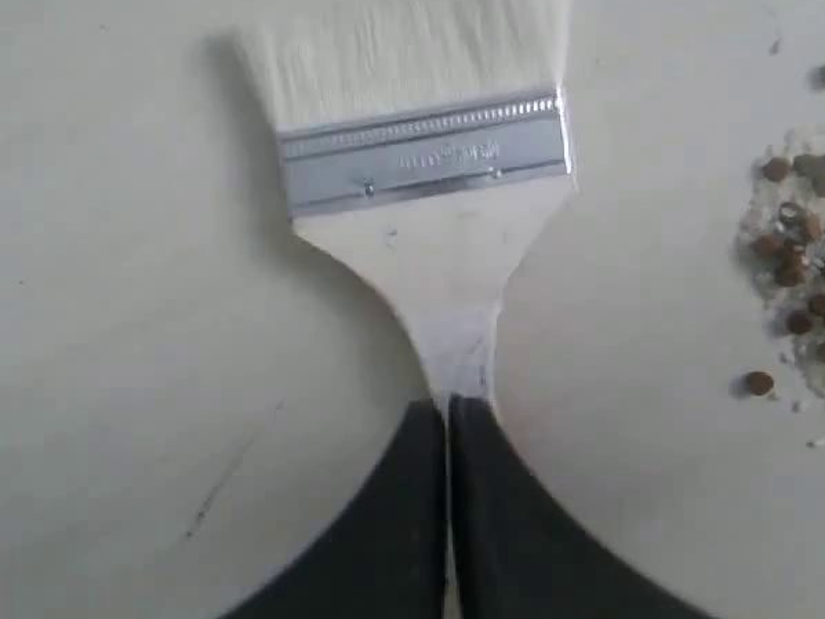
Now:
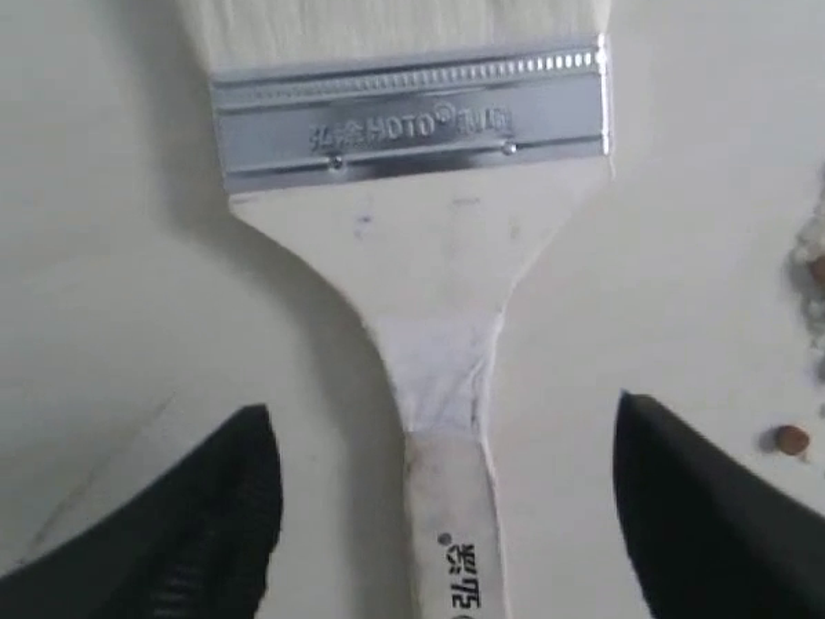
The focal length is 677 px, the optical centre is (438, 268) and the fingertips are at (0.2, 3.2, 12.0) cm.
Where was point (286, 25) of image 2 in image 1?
[331, 93]
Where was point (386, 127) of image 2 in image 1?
[405, 162]
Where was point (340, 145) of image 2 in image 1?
[371, 178]
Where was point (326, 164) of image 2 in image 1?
[362, 193]
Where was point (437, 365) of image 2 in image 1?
[452, 342]
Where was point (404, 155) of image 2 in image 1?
[419, 182]
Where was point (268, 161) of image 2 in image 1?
[320, 194]
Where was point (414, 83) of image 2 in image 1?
[424, 129]
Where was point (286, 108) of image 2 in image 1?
[331, 153]
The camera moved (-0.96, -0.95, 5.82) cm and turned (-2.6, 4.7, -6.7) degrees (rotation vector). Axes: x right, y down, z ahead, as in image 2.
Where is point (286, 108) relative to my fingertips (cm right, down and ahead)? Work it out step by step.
In image 1: (331, 153)
Lens distortion: small
Corrected for the turn = (331, 153) rotated by (2.6, -4.7, 6.7) degrees = (288, 104)
Shift in y = 104 - 108 = -4 px, too small to triangulate
Estimated depth: about 16.1 cm
Right of the camera = (x - centre x) * depth / focal length = (286 - 438) * 16.1 / 677 = -3.6 cm
Down from the camera = (y - centre y) * depth / focal length = (108 - 268) * 16.1 / 677 = -3.8 cm
From the fingertips = (right, down, depth) - fingertips = (-3.6, -3.8, 16.1) - (0.2, 3.2, 12.0) = (-3.8, -7.0, 4.1) cm
Between the fingers? no
